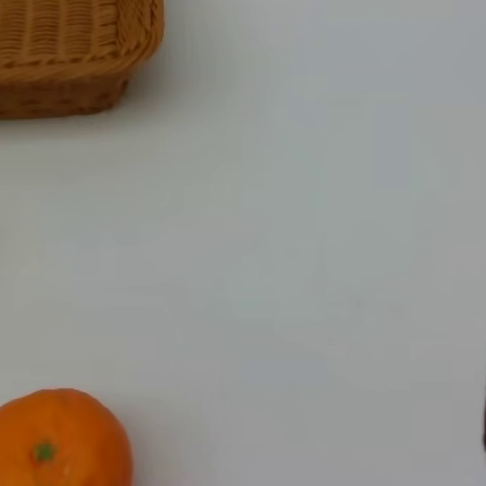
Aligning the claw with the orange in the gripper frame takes 4.6 cm left and 14.8 cm down.
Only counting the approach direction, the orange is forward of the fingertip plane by 15.9 cm.
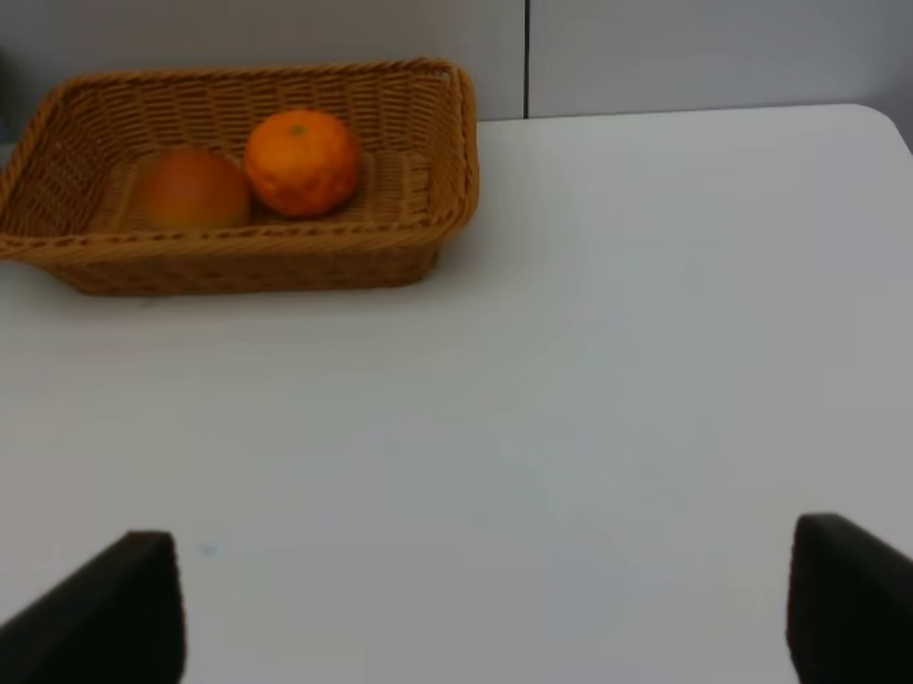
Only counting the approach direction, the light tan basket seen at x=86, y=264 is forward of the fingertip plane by 37.2 cm.
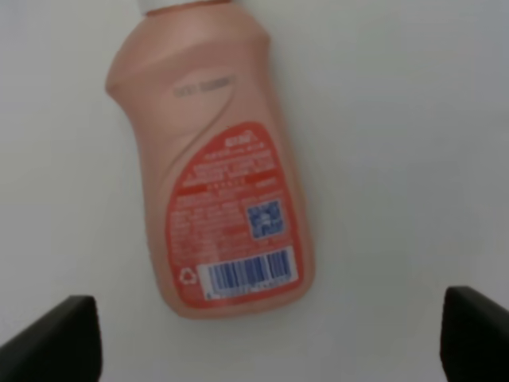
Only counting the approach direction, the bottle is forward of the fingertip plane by 4.0 cm.
